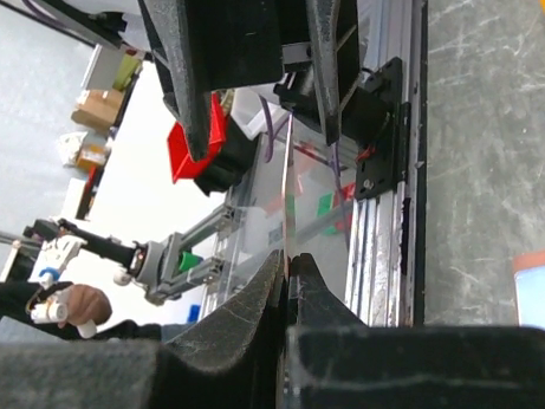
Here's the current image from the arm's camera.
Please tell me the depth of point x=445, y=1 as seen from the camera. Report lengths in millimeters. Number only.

577

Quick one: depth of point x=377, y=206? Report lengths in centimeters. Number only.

55

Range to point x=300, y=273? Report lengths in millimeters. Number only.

120

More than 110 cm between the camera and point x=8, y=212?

yep

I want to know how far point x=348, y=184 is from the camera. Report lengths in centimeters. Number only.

64

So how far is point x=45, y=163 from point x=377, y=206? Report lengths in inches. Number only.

112

